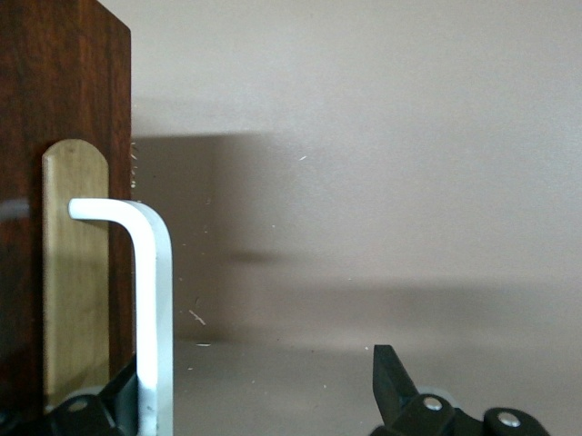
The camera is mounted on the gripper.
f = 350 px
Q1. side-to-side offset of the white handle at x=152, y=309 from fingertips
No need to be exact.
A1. Left: 0.04 metres.

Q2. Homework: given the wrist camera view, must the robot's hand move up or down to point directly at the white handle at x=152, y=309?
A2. Up.

